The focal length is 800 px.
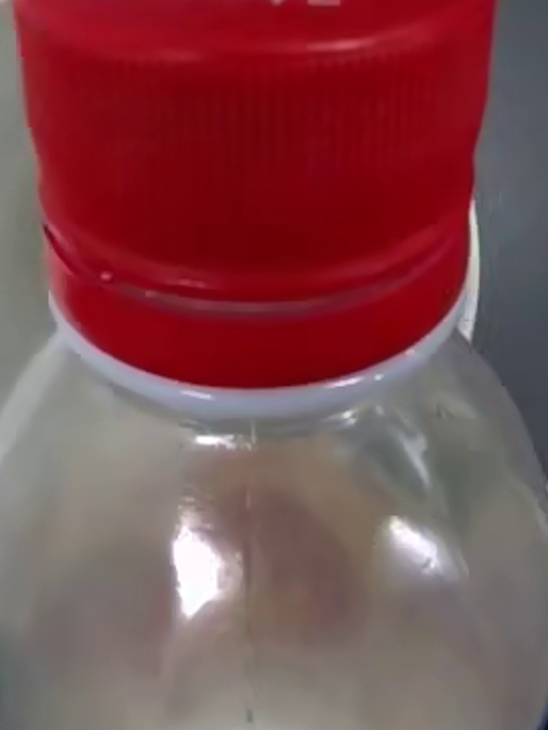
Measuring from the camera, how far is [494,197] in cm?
119.5

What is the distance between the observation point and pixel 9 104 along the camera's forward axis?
11.98 inches

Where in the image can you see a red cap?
[255, 130]

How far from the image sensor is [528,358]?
3.857 ft

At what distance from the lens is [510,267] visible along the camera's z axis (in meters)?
1.19

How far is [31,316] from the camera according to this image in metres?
0.40
